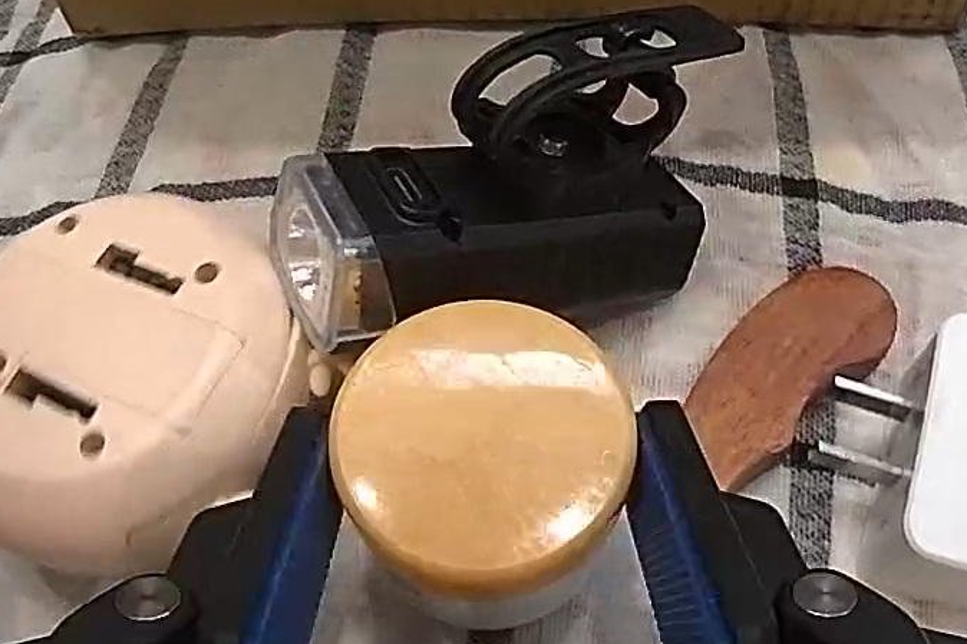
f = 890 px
the jar width estimate ... 38 mm
